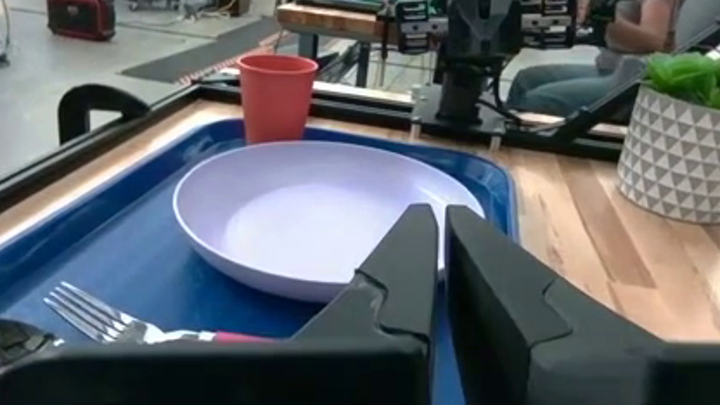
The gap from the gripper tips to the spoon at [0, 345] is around twelve inches.
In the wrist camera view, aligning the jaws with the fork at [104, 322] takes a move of eight inches to the left and seven inches down.
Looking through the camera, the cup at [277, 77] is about twenty inches away.
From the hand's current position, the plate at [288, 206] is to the left.
